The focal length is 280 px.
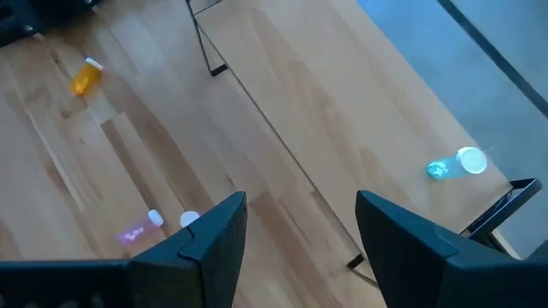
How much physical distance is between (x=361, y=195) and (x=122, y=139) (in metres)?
0.45

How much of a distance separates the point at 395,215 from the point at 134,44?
549mm

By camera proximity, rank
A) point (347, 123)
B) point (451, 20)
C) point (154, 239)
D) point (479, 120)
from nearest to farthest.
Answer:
point (347, 123)
point (154, 239)
point (479, 120)
point (451, 20)

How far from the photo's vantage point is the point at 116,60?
0.48 meters

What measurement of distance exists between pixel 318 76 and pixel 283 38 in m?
0.07

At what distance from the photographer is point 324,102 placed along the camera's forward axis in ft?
1.10

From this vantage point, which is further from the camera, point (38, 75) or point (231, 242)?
point (38, 75)

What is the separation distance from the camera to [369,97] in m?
0.34

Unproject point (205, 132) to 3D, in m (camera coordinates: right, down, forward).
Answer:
(-0.123, -0.037, 0.466)

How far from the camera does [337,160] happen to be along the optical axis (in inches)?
12.68

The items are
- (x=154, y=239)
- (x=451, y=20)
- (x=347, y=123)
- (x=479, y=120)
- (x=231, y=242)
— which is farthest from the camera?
(x=451, y=20)

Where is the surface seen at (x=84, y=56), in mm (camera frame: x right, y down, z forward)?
(-342, -172, 482)

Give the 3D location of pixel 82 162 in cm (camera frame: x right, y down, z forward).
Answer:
(-31.4, 1.4, 43.9)

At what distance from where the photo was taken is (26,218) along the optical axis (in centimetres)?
41.4

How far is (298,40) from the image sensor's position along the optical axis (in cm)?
35.2

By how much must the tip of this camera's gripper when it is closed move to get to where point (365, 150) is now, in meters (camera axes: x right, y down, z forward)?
(0.091, -0.023, 0.219)

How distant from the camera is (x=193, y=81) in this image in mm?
486

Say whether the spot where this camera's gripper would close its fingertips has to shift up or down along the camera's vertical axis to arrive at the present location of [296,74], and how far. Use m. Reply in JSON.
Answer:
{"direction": "up", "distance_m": 0.117}

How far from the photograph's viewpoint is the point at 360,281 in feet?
1.43

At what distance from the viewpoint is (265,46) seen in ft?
1.14

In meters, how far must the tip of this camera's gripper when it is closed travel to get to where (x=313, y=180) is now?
0.21

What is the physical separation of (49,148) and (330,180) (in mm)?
446

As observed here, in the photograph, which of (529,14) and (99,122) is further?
(529,14)

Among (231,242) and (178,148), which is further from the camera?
(178,148)

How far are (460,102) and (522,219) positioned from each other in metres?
0.63

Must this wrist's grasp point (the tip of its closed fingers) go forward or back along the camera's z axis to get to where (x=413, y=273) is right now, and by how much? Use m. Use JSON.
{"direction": "back", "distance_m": 0.039}

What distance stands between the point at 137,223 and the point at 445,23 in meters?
1.80
